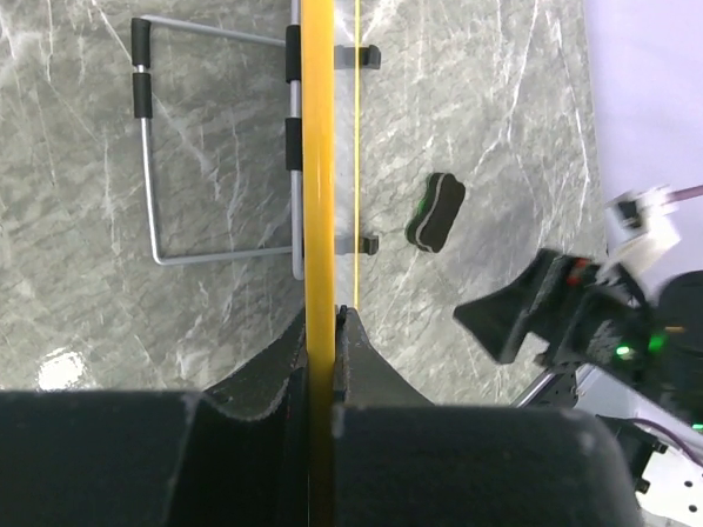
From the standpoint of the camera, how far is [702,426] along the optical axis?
29.4cm

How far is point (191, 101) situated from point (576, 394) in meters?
0.641

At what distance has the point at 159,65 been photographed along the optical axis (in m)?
0.287

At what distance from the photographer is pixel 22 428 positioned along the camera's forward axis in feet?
0.111

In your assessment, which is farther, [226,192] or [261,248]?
[261,248]

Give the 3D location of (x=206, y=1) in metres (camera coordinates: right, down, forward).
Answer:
(-0.095, -0.172, 0.297)

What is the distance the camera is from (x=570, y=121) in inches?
22.33

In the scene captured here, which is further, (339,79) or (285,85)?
(339,79)

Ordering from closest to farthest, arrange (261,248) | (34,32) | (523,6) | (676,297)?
(34,32) → (676,297) → (261,248) → (523,6)

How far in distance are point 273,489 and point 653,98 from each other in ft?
2.313

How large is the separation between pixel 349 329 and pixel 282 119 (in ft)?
0.864

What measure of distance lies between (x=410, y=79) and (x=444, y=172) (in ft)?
0.309

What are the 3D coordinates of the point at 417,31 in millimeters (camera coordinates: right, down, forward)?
(59, -206, 404)

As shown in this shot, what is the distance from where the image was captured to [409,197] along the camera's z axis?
428 mm

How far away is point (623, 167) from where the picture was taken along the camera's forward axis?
0.653m

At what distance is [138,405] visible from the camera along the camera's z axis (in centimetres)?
3.5

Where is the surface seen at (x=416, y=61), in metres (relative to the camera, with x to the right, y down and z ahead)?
(0.058, -0.180, 0.409)

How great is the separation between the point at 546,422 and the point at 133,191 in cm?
30.4

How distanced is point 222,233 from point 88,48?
137 millimetres

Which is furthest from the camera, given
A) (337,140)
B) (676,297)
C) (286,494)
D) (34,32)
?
(337,140)

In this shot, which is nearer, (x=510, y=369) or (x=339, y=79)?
(x=339, y=79)

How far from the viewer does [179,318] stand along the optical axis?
320 millimetres

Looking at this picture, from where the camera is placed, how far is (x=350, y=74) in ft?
1.215
